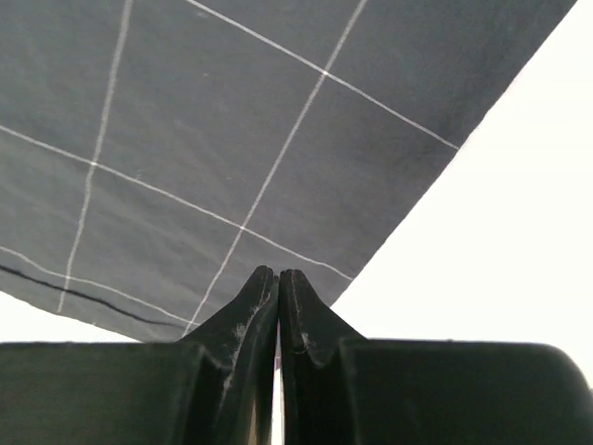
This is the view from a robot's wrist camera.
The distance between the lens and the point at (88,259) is 25.4 centimetres.
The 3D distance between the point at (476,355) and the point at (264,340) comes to 5.1 centimetres.
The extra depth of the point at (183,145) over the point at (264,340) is 12.5 centimetres.
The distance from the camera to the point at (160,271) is 25.7 centimetres.
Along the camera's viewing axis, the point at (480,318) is 26.6 centimetres out.
